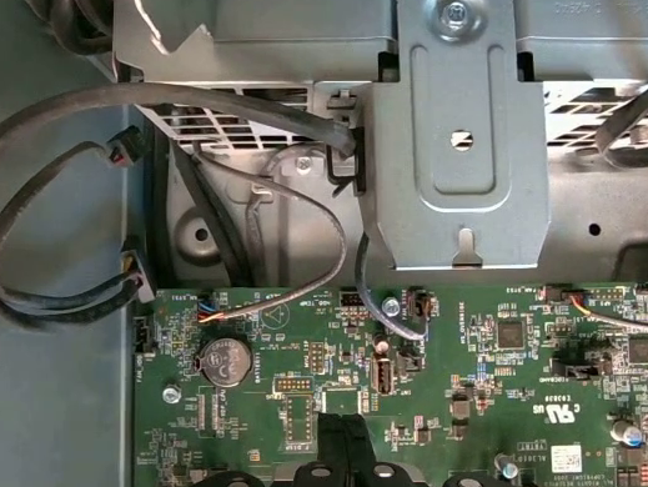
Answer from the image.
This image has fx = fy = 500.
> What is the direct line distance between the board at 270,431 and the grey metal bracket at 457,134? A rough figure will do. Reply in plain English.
Between the board at 270,431 and the grey metal bracket at 457,134, the distance is 0.15 m.
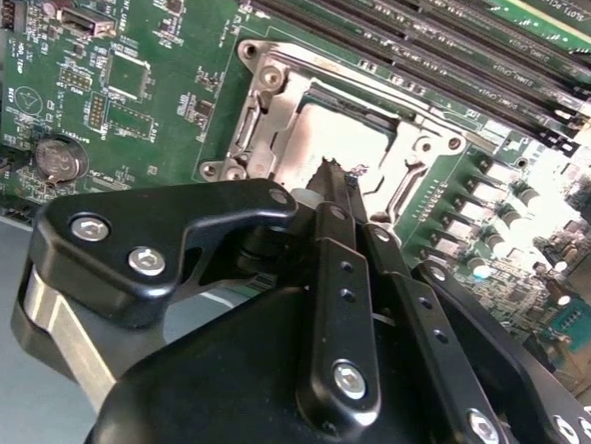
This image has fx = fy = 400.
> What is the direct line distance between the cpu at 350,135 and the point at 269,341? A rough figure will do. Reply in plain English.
Between the cpu at 350,135 and the point at 269,341, the distance is 0.11 m.
